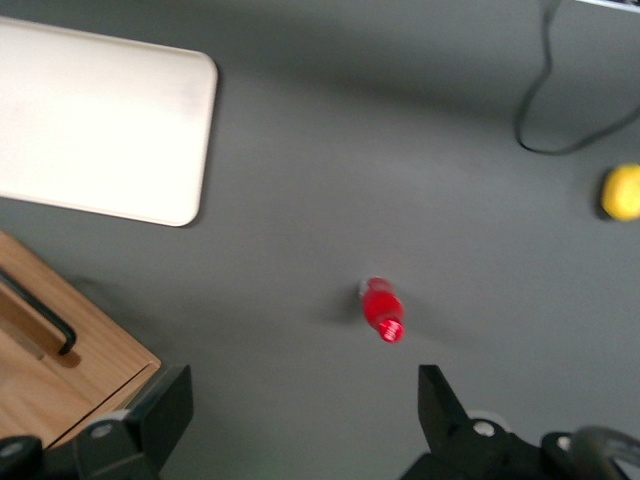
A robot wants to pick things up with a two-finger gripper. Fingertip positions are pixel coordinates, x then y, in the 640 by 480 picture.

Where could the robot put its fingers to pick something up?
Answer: [[368, 335], [406, 308]]

